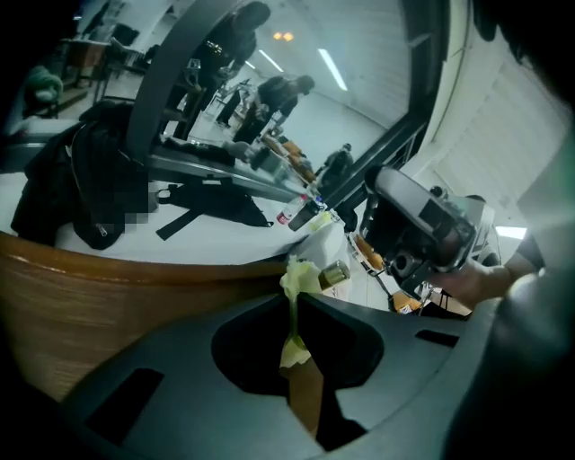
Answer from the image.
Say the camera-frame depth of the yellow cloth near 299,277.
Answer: The yellow cloth near 299,277 sits about 0.109 m away.
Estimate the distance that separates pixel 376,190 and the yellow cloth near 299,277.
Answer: Around 0.100 m.
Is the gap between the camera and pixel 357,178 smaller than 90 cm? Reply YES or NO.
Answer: NO
